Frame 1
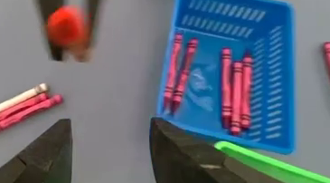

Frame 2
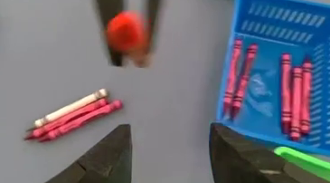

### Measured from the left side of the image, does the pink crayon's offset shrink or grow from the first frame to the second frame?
Grow.

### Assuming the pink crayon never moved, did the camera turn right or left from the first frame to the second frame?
Left.

